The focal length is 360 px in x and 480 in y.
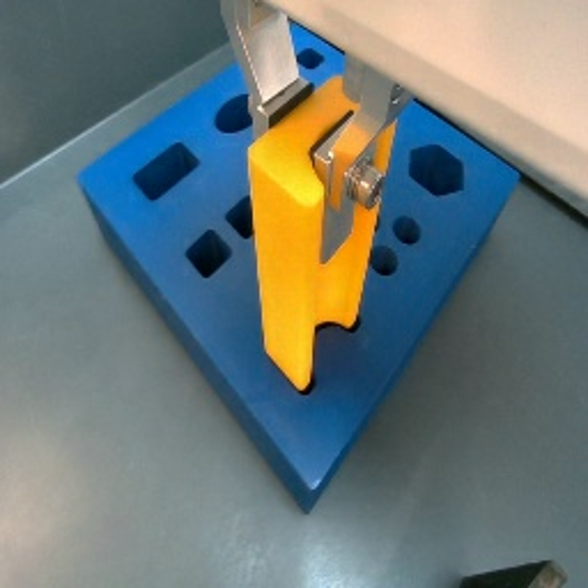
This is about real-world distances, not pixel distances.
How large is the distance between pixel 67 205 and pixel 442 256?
0.303 meters

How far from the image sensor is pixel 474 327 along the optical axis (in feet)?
0.857

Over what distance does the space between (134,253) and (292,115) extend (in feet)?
0.459

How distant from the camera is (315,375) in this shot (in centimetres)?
19.0

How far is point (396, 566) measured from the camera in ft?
0.642

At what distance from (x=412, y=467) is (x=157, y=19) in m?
0.380

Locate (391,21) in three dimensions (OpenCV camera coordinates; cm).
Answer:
(2.0, -4.0, 7.0)

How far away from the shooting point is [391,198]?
247 millimetres

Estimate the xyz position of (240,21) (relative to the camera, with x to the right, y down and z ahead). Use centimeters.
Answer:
(-1.5, -6.3, 11.0)

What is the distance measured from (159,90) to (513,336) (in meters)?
0.376

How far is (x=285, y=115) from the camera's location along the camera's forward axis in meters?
0.127

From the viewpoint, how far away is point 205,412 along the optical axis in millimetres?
232

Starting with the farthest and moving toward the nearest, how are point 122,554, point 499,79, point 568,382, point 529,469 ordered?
point 568,382 → point 529,469 → point 122,554 → point 499,79

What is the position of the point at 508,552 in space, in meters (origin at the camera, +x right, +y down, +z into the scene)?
(0.124, 0.109, 0.199)

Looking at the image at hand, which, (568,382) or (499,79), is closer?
(499,79)

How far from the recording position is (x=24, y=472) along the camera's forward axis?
214 mm

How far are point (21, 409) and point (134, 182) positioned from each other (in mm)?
135

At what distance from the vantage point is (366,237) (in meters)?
0.163

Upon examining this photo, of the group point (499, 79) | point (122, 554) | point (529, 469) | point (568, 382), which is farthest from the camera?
point (568, 382)

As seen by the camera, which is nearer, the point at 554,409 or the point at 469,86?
the point at 469,86

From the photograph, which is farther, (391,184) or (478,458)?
(391,184)

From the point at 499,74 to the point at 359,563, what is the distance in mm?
195

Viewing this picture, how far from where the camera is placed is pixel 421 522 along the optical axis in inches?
8.08
